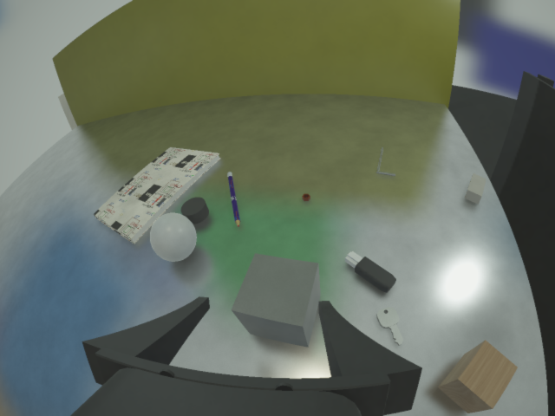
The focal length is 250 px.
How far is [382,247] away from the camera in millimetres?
260

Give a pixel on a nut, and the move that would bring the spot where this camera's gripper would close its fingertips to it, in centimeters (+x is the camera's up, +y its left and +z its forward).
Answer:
(306, 197), offset (7.4, -4.9, 19.4)

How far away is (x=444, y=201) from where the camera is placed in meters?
0.293

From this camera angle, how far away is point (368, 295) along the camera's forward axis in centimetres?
22.3

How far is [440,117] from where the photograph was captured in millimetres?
485

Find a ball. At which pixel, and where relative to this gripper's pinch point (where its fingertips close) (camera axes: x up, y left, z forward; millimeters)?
(173, 237), offset (28, 102, 110)

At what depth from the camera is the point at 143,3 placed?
0.576 m

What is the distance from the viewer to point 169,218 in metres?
0.265

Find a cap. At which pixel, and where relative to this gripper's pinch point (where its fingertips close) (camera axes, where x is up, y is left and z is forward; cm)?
[195, 210], offset (5.6, 10.0, 18.4)

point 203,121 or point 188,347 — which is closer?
point 188,347

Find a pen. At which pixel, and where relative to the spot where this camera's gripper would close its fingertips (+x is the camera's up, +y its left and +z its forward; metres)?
(233, 199), offset (0.070, 0.051, 0.203)

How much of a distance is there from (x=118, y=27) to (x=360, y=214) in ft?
3.403

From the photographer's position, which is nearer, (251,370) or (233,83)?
(251,370)

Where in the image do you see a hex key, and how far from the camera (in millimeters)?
(379, 165), 367 millimeters

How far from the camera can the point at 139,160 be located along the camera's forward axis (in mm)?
525

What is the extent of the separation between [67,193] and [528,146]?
1.189 metres

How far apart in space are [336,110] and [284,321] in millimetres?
513

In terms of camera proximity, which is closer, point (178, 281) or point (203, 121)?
point (178, 281)

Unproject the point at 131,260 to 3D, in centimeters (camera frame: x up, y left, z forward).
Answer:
(-7.0, 20.0, 30.4)

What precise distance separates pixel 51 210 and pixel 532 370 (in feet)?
2.867

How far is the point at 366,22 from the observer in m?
0.481

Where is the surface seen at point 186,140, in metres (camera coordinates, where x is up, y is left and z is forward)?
(0.153, 0.213, 0.550)

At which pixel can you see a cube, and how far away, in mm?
(279, 299), 179 mm
